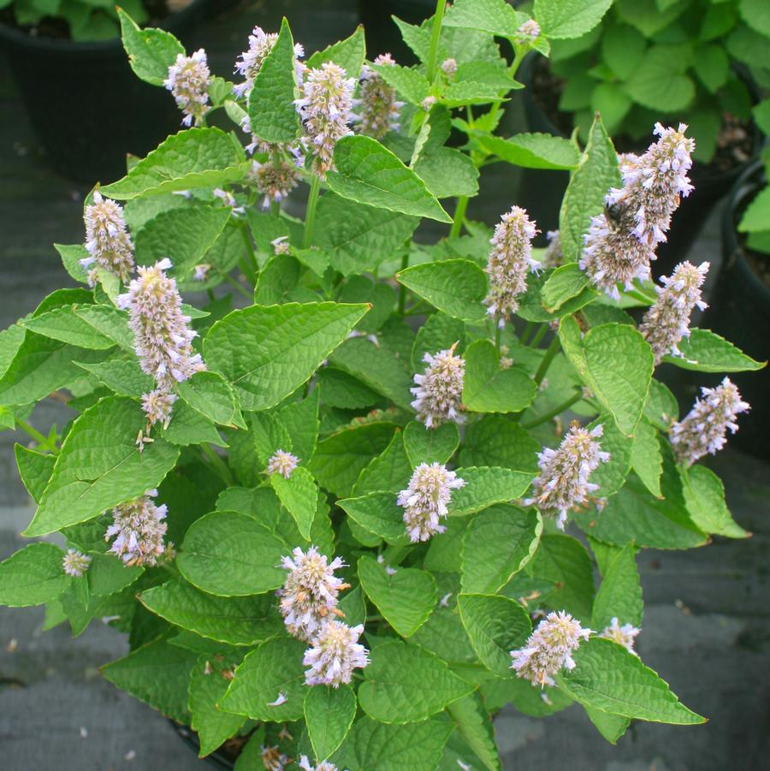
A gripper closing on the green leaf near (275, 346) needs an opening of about 4.2 cm.
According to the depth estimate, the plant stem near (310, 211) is 69.1 cm from the camera.
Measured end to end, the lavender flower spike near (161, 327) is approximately 5.2 cm.
